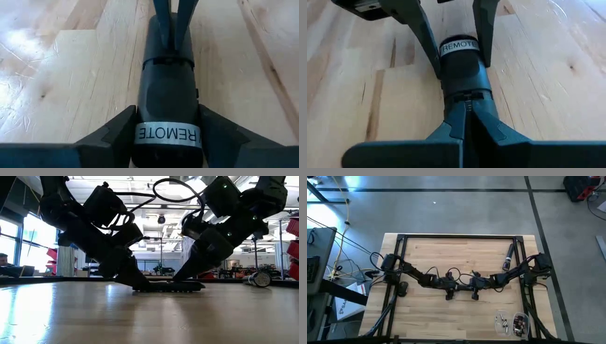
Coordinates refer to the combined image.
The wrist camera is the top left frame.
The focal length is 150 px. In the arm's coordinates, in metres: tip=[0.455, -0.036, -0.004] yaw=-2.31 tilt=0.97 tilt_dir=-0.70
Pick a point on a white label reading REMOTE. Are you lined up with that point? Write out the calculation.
White label reading REMOTE: pixel (167, 135)
Going straight down, the gripper lands at: (164, 111)
Gap right in the image ≈ 0.000 m
Gap up in the image ≈ -0.023 m
Image right, in the arm's axes = (cos(yaw), sin(yaw)) = (cos(-2.31), sin(-2.31)) = (-0.674, -0.739)
Image up, in the arm's axes = (-sin(yaw), cos(yaw)) = (0.739, -0.674)
Move = gap right * image right + gap up * image up = 0.000 * (-0.674, -0.739) + (-0.023) * (0.739, -0.674) = (-0.017, 0.016) m
New position = tip + move = (0.455, -0.036) + (-0.017, 0.016) = (0.438, -0.020) m
Length of the move = sqrt((-0.017)^2 + 0.016^2) = 0.023 m
Lined up (within 0.02 m)? 0.023 >= 0.02, so no
